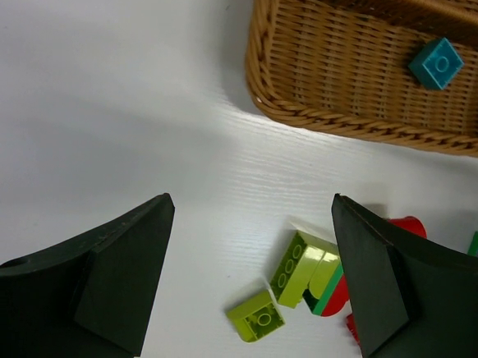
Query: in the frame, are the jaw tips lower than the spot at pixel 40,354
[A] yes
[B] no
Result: [B]
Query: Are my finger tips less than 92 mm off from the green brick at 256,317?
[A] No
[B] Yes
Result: [A]
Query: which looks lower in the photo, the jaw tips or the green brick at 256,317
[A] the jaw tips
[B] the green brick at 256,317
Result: [B]
